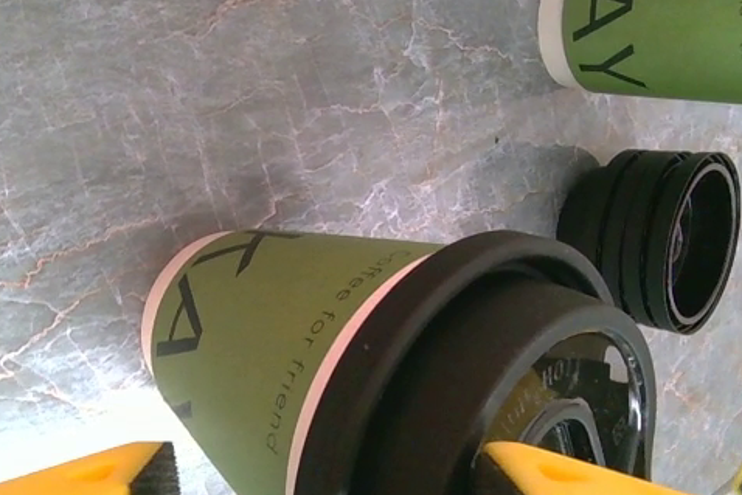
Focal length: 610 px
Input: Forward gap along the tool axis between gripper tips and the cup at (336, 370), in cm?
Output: Roughly 1.0 centimetres.
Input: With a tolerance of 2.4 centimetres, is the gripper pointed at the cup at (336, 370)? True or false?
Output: True.
